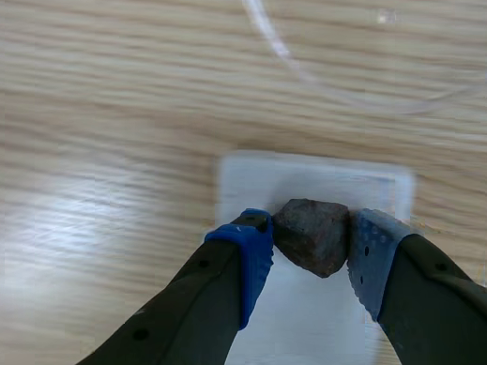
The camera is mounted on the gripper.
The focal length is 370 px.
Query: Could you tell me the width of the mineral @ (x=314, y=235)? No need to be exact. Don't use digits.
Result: Three centimetres
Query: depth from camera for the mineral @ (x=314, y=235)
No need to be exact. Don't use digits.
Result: Thirteen centimetres
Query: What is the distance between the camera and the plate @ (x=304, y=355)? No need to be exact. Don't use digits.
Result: Fifteen centimetres
